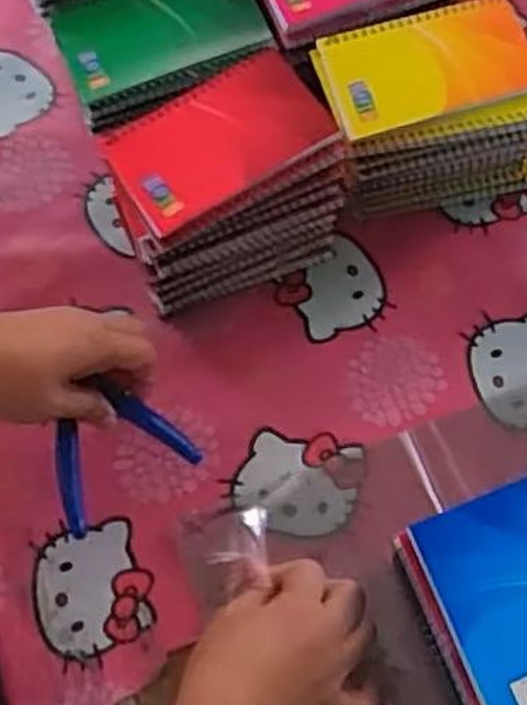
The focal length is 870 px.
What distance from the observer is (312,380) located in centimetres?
59.8

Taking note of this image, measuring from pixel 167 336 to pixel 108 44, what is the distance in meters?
0.202

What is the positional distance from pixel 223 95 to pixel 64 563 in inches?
12.45

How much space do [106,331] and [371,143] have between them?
7.97 inches

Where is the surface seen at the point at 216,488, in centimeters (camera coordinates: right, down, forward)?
(-3.0, 8.9, 58.0)

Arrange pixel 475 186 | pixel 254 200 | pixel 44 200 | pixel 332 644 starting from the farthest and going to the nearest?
1. pixel 44 200
2. pixel 475 186
3. pixel 254 200
4. pixel 332 644

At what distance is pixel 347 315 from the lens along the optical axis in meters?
0.611

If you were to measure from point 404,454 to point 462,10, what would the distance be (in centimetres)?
29.8

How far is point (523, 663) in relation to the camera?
0.467 metres

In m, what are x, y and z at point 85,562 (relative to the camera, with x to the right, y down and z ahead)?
(-0.113, 0.134, 0.576)

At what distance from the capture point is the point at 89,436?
0.596 metres

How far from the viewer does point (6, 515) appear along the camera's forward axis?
59.0cm

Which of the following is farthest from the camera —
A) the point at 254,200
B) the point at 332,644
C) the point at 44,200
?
the point at 44,200

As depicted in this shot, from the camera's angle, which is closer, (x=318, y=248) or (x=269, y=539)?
(x=269, y=539)

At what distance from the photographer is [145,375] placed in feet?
1.786

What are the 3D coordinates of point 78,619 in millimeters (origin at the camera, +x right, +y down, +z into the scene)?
(-115, 166, 564)

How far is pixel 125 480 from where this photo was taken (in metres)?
0.588

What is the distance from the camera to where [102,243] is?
65.7 centimetres

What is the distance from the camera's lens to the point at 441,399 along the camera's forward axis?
58.3cm

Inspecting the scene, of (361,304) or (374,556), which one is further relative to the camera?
(361,304)

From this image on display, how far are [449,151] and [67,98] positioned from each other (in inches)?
12.45

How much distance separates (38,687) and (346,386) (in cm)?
26.7

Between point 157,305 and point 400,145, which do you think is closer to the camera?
point 400,145
